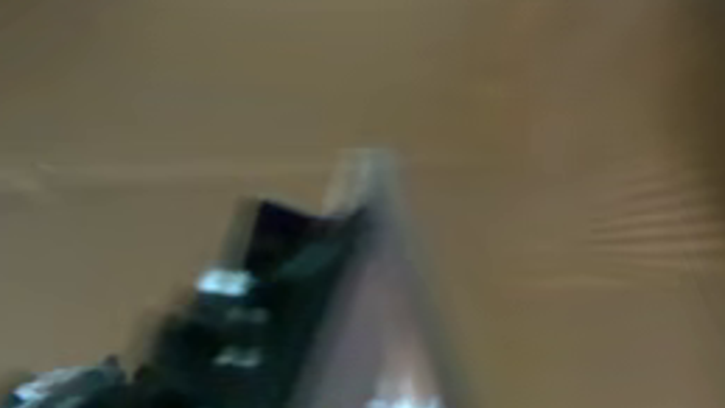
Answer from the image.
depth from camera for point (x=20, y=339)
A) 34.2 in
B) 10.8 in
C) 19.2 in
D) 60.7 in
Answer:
A
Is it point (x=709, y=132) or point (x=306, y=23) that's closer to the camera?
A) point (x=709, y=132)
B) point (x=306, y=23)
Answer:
A
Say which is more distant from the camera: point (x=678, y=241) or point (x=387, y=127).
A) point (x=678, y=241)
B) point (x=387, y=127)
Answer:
B
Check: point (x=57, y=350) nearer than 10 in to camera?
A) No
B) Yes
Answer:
A
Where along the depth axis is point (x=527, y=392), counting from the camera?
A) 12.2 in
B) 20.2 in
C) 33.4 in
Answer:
C
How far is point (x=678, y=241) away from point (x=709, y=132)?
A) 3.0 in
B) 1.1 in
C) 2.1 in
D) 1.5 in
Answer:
A
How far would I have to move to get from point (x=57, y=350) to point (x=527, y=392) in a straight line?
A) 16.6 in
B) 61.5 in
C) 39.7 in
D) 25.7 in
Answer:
A
